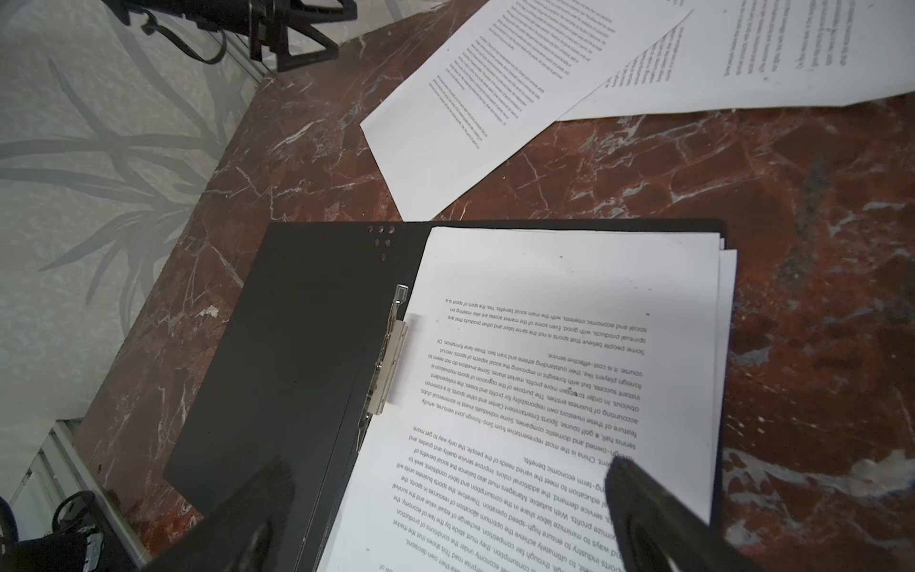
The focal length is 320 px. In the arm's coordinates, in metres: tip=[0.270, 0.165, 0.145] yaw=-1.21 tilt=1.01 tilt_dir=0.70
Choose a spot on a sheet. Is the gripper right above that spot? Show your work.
Sheet: pixel (532, 54)
Where the gripper would land: (539, 464)
Error right in the image: about 0.041 m, ignoring height (the point only appears left of the landing spot because of the viewpoint)
Error up in the image: about 0.355 m
Image right, in the arm's axes = (cos(yaw), sin(yaw)) = (cos(-1.21), sin(-1.21)) = (0.353, -0.936)
Image up, in the arm's axes = (-sin(yaw), cos(yaw)) = (0.936, 0.353)
Move = error right * image right + error up * image up = 0.041 * (0.353, -0.936) + 0.355 * (0.936, 0.353) = (0.347, 0.087) m
Goal = tip + move = (0.270, 0.165) + (0.347, 0.087) = (0.617, 0.252) m
Distance to move = sqrt(0.347^2 + 0.087^2) = 0.358 m
Lined up (within 0.02 m)? 0.358 >= 0.02, so no
